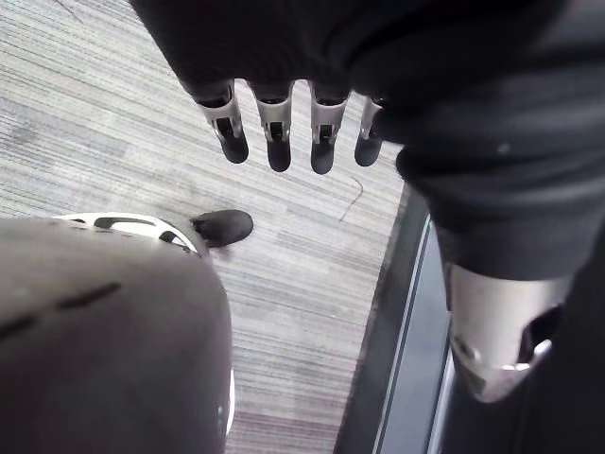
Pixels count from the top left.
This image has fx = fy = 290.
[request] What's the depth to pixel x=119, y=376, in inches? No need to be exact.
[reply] 3 inches or so.
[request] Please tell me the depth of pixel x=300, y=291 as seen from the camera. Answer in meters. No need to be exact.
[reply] The camera is 0.62 meters from pixel x=300, y=291.
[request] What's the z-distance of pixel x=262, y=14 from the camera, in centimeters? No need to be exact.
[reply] Pixel x=262, y=14 sits about 7 centimeters away.
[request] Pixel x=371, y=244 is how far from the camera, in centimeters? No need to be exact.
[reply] About 67 centimeters.
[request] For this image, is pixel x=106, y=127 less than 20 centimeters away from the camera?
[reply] No.
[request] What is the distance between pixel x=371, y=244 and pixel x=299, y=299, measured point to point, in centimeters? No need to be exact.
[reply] I get 21 centimeters.
